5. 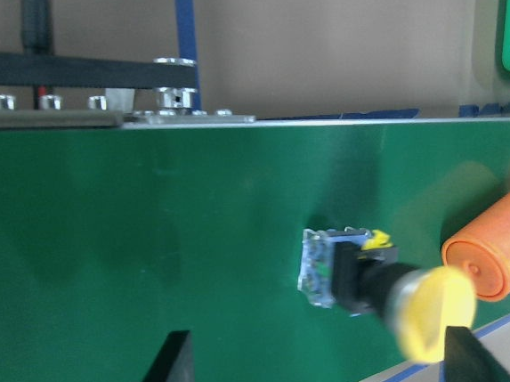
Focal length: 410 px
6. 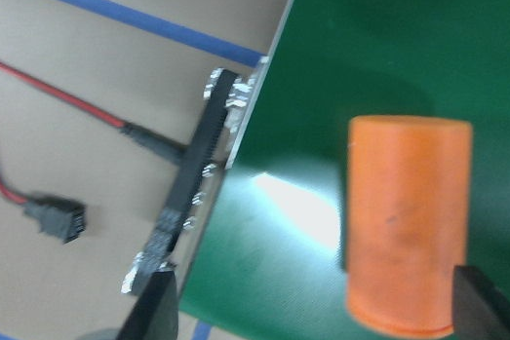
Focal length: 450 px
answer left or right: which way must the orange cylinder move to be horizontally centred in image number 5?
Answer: Left
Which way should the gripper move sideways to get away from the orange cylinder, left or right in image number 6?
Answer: Left
